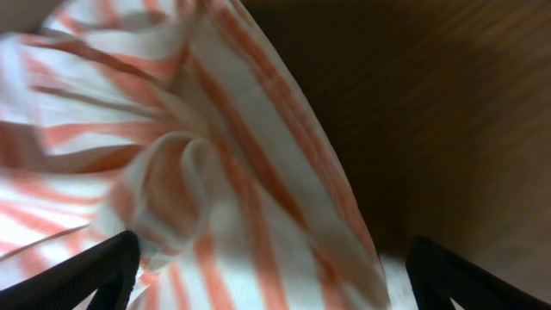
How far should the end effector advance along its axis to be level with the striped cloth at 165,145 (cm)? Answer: 3.0 centimeters
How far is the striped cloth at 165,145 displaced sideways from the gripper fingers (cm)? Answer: 4.3 centimeters to the left
